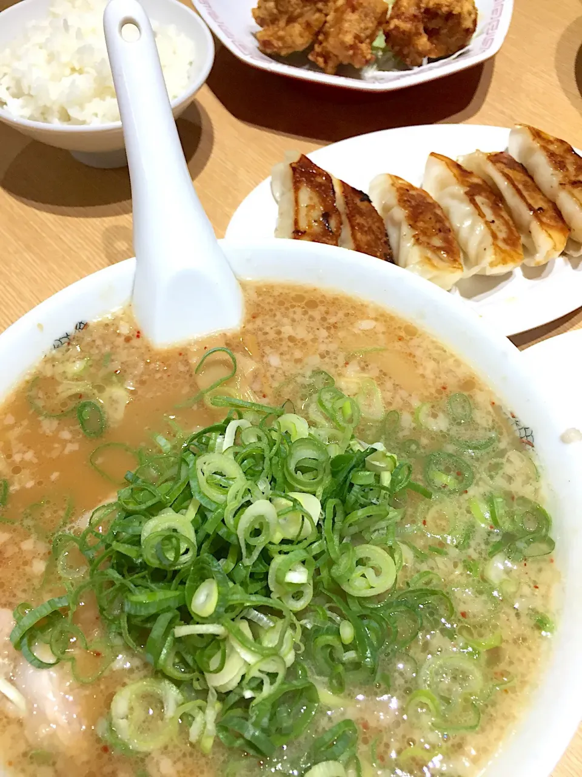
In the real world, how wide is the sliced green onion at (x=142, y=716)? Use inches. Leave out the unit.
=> 0.8
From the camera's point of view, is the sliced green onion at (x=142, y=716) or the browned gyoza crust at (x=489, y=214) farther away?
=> browned gyoza crust
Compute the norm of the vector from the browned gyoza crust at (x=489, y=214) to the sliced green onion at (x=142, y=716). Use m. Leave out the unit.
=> 0.265
